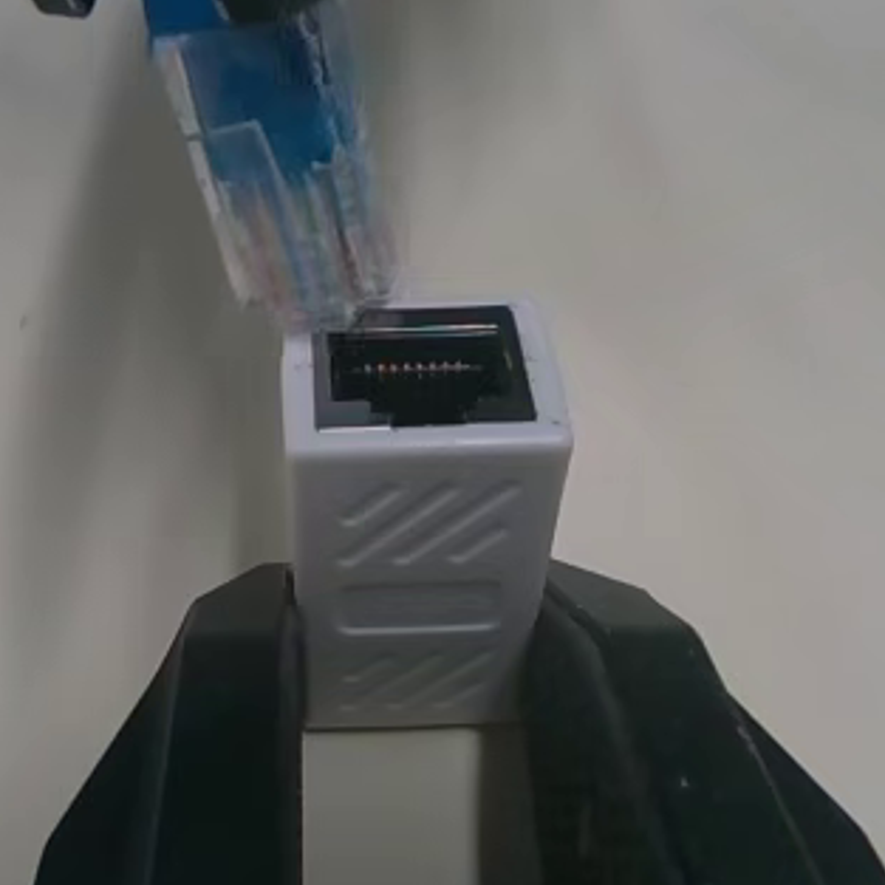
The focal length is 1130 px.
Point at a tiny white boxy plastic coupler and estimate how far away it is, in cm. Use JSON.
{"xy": [425, 510], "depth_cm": 8.1}
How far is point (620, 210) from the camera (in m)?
0.147
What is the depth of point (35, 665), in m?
0.106
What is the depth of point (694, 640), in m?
0.077
